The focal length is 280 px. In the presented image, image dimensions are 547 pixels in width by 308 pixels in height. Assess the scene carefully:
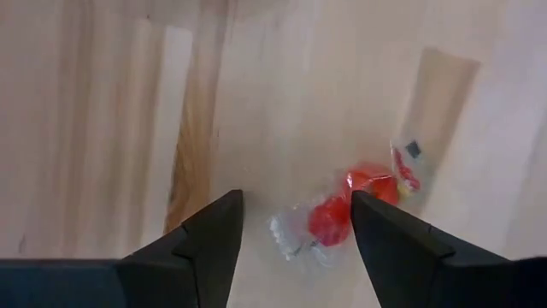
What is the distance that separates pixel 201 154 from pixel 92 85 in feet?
0.138

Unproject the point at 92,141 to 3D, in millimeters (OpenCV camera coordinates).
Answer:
(-63, -5, 94)

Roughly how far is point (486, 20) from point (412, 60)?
42 millimetres

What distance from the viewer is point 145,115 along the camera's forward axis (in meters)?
0.097

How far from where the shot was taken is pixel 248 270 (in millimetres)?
118

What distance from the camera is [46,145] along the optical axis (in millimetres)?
91

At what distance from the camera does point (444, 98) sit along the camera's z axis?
0.414 feet

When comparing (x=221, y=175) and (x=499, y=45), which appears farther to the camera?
(x=499, y=45)

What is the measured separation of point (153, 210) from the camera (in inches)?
4.08

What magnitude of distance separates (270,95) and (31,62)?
0.078 metres

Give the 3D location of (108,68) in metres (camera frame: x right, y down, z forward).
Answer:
(-0.056, -0.029, 0.091)

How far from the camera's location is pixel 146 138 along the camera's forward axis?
0.098 m

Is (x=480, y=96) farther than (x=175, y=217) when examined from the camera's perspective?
Yes

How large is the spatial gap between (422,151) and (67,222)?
5.84 inches

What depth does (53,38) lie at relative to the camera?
8.6 cm

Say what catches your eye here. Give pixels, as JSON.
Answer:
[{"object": "clear wrapper", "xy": [336, 216]}]

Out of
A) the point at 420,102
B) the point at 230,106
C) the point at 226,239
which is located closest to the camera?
the point at 226,239

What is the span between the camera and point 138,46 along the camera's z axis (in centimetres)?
9.2
